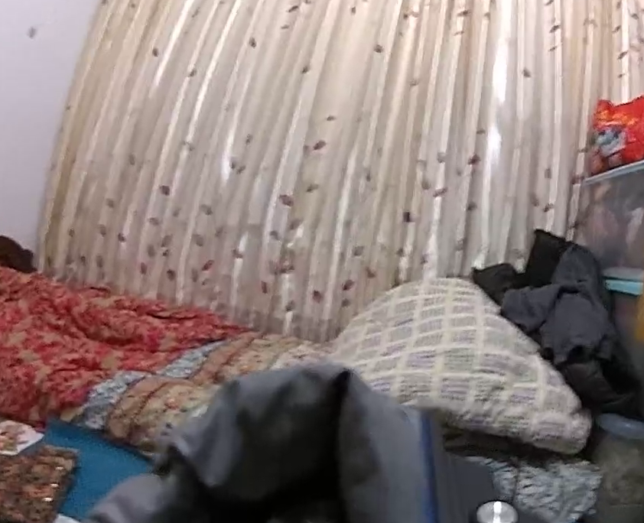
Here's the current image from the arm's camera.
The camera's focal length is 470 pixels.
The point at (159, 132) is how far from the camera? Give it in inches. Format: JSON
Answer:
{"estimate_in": 56.2}
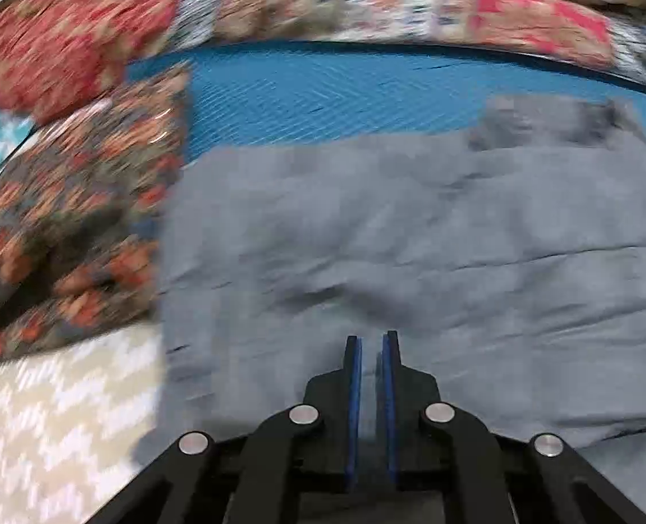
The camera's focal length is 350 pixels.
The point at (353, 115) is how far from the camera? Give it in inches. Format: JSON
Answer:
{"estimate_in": 12.3}
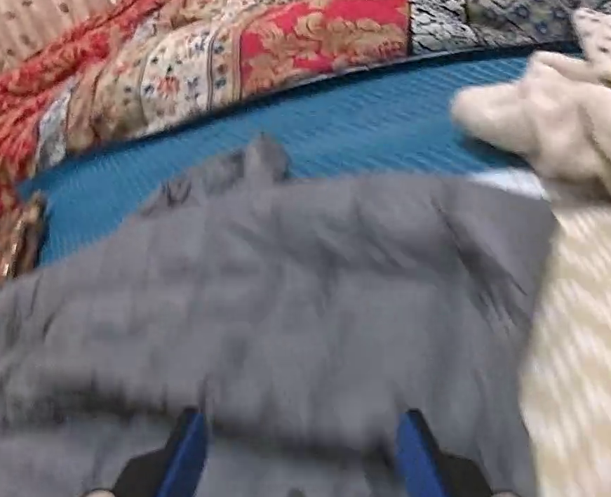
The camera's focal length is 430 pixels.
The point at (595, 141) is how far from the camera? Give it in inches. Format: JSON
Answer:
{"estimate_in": 9.7}
